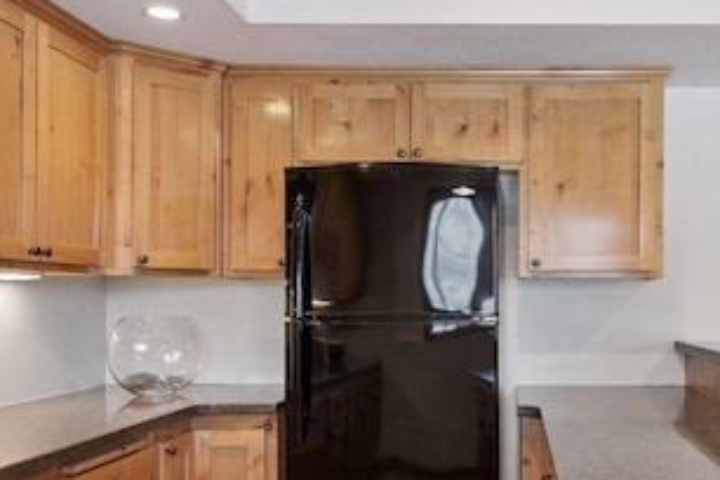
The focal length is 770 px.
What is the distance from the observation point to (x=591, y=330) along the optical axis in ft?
10.0

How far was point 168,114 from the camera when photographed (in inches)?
115

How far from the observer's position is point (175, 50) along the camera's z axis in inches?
115

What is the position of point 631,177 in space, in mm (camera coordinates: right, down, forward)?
(998, -229, 2724)

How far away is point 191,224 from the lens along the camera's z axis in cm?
292

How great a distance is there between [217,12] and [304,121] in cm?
54

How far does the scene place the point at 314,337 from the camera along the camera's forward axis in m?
2.50

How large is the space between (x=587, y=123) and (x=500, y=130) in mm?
321

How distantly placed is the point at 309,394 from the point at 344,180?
2.29 feet

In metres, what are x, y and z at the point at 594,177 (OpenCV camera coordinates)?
(0.86, -0.23, 2.75)

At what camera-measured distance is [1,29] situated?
2.36m

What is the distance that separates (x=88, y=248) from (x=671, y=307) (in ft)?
7.28

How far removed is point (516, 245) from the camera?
3004 millimetres

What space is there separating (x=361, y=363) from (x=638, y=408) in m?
0.91

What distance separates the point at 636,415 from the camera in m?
2.18

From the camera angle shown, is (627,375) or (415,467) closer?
(415,467)

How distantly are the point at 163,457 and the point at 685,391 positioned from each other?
6.20 ft

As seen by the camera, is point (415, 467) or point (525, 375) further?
point (525, 375)

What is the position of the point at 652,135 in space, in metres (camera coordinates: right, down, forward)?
(1.07, -0.38, 2.72)

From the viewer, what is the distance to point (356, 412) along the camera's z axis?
8.08ft
